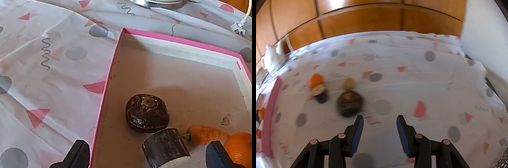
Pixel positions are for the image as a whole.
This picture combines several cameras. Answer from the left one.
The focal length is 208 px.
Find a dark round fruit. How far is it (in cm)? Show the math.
Pixel: (147, 113)
Opposite edges: (125, 113), (168, 113)
Span in the image = 168 − 125 = 43 px
Physical span ≈ 4.1 cm
Depth = focal length × physical span / span in the image = 208 × 4.1 / 43 = 19.8 cm
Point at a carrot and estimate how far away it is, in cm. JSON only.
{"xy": [208, 134], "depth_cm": 19.0}
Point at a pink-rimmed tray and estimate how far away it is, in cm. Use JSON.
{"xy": [194, 89], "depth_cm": 25.8}
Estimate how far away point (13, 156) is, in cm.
14.9
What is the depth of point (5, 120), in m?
0.17
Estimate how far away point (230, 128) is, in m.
0.23
